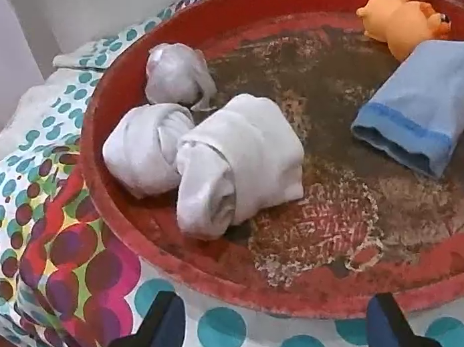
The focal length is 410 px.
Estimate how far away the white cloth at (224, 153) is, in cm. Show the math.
True size ≈ 5.5 cm
Endpoints: (208, 117), (253, 214)
Apparent size = sqrt((253 - 208)^2 + (214 - 117)^2) = 107 px
Depth = focal length * true size / apparent size = 410 * 5.5 / 107 = 21.1 cm
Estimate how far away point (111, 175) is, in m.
0.228
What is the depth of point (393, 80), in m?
0.257
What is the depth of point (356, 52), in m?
0.328
